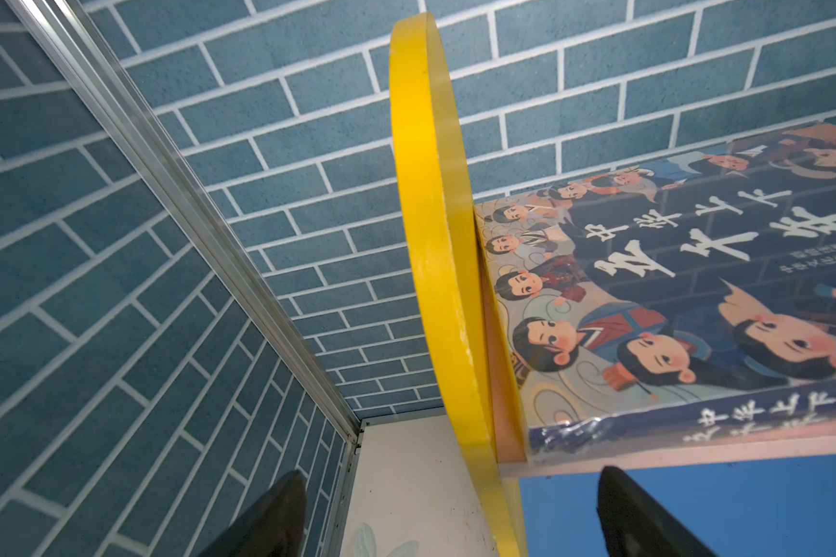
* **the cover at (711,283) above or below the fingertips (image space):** above
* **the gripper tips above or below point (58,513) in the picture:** above
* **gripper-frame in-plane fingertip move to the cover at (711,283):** right 11cm, up 3cm
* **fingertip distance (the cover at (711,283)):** 13cm
